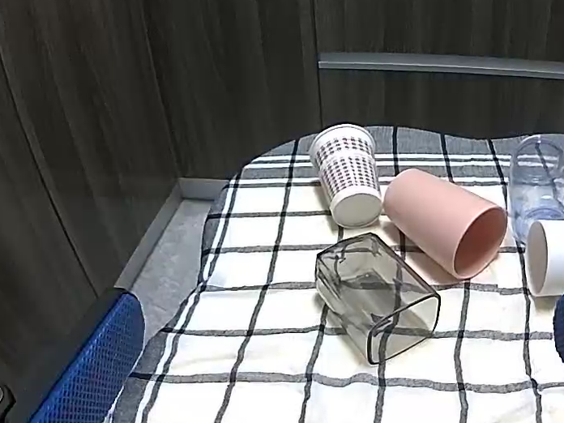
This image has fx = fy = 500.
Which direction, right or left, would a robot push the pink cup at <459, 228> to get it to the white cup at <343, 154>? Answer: Left.
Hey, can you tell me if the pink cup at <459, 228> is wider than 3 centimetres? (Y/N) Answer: Y.
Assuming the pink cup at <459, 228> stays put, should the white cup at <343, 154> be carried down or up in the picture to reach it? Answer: Down.
